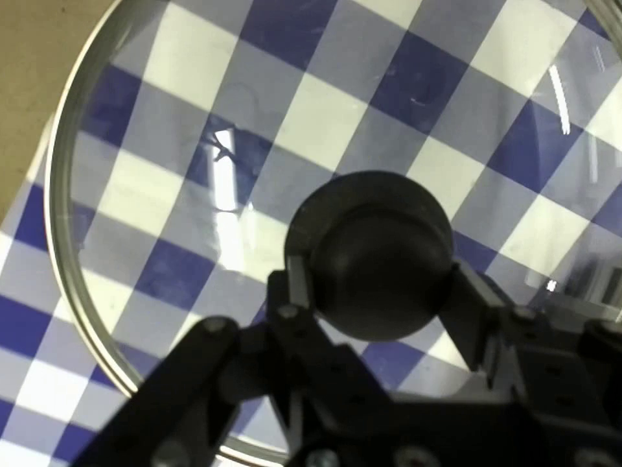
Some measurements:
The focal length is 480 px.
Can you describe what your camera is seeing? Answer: My dark gripper is at the black knob of a clear glass lid with a metal rim, which lies over a blue and white checked cloth.
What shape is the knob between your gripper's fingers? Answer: It's round.
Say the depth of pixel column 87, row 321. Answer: Looks like 20.4 cm.
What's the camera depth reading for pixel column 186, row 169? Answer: Roughly 29.0 cm from the viewpoint.
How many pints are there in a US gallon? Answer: Eight pints
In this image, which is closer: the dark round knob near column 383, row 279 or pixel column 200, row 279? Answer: That would be the dark round knob near column 383, row 279.
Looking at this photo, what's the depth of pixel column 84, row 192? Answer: It's 29.2 cm away.
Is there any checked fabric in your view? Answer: Yes, there's a blue and white checked cloth.
